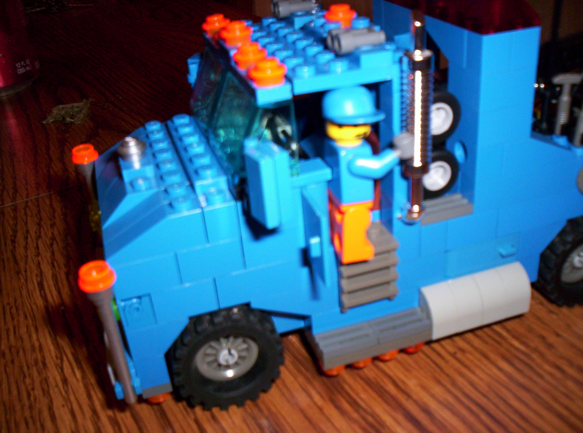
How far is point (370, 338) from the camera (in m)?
0.169
